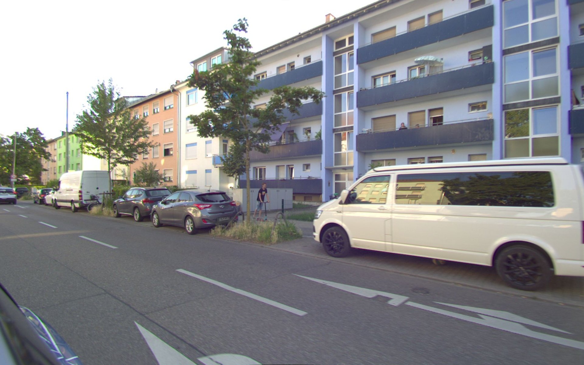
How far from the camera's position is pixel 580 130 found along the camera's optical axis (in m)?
12.7

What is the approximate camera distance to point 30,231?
10054mm

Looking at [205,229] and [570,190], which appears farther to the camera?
[205,229]

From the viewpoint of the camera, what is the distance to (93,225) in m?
12.0

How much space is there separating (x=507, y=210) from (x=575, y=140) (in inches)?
504

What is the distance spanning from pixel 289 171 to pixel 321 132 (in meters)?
5.25

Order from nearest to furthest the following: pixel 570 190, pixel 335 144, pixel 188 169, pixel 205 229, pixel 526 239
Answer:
pixel 570 190 < pixel 526 239 < pixel 205 229 < pixel 335 144 < pixel 188 169

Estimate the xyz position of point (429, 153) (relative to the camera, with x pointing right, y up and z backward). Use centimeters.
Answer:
(830, 158, -1769)

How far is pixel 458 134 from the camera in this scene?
15.8m

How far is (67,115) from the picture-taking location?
24.2 meters

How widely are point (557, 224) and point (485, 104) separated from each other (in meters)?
14.4

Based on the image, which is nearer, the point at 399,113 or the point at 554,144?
the point at 554,144

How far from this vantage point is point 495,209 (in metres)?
4.88

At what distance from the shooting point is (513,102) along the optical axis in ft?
49.4

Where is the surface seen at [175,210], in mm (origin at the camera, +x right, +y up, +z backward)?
(-4009, -990, -10844)

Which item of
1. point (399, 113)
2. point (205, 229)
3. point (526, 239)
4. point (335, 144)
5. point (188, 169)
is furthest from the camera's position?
point (188, 169)

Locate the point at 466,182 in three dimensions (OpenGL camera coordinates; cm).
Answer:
(306, -2, -519)

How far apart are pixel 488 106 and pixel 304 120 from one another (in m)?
12.0

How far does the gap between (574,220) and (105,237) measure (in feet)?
35.2

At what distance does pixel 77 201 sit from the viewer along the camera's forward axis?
1919 cm

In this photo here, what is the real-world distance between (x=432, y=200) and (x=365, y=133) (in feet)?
49.0

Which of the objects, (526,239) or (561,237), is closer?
(561,237)

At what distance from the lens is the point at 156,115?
3799 cm
